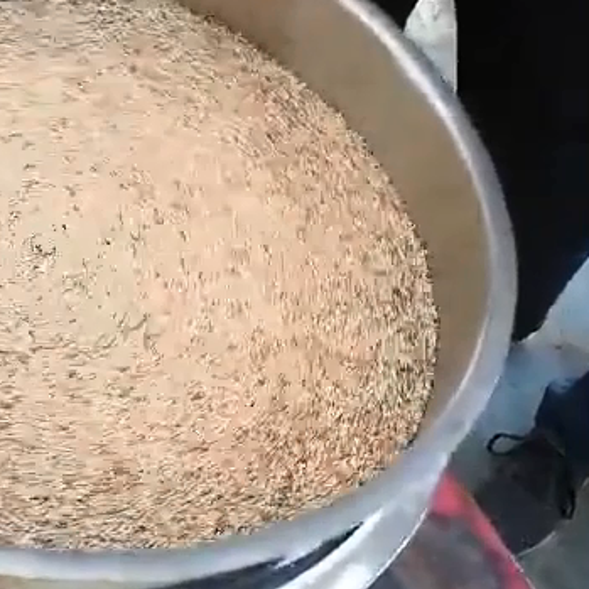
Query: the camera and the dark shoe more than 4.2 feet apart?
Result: Yes
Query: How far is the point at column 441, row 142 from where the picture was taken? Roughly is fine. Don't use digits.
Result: Five feet
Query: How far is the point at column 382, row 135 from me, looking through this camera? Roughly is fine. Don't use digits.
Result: Five feet
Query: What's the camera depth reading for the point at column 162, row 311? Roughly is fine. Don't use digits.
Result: Five feet
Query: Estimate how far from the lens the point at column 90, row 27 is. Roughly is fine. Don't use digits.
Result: Five feet
